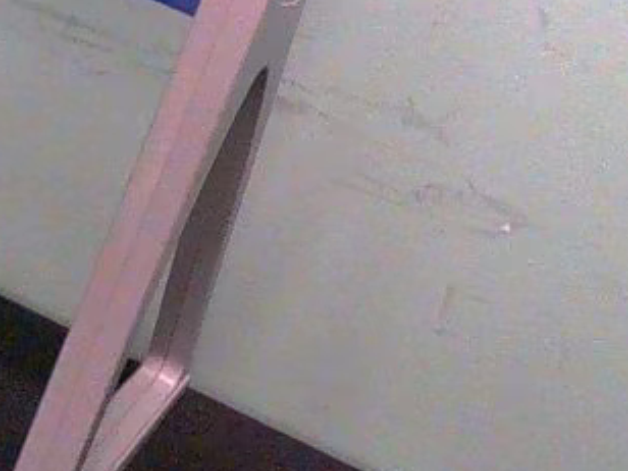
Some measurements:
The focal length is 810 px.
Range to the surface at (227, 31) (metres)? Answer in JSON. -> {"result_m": 0.258}
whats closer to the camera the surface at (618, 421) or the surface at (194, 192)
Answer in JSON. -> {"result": "surface at (194, 192)"}
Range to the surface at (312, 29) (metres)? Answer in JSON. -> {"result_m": 0.383}
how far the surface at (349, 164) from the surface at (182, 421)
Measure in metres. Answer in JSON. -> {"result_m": 0.155}
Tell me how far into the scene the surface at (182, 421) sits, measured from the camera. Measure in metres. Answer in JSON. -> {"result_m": 0.404}
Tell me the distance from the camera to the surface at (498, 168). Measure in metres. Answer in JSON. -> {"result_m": 0.385}
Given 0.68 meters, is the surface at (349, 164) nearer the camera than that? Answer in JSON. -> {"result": true}
